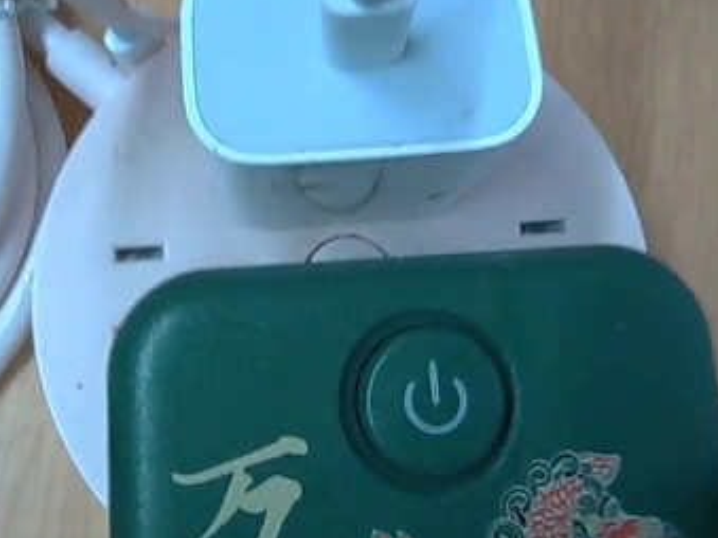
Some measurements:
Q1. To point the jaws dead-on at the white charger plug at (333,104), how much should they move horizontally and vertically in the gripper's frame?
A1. 0.1 cm right, then 3.4 cm up

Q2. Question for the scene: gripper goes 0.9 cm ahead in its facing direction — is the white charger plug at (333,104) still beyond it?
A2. yes

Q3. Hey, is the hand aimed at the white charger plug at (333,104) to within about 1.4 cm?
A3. no

